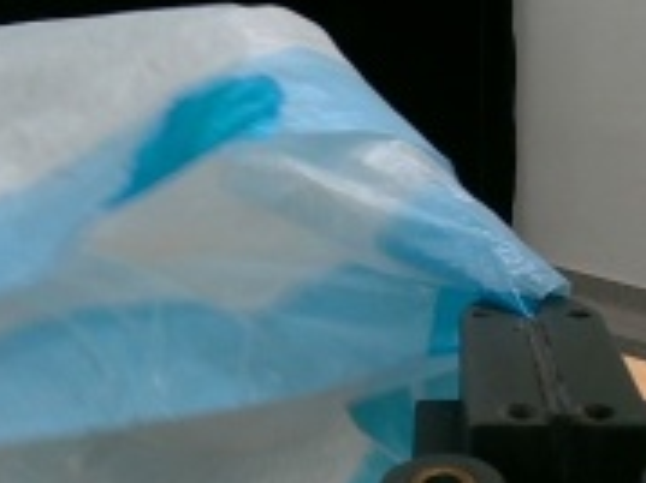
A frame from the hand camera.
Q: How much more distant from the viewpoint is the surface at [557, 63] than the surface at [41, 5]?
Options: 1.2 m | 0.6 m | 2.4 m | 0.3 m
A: 0.6 m
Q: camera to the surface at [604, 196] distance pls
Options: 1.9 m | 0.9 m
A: 1.9 m
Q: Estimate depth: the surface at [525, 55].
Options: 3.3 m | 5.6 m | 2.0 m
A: 2.0 m
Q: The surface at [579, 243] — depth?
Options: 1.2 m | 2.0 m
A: 2.0 m
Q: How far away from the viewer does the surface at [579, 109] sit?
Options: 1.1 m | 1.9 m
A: 1.9 m
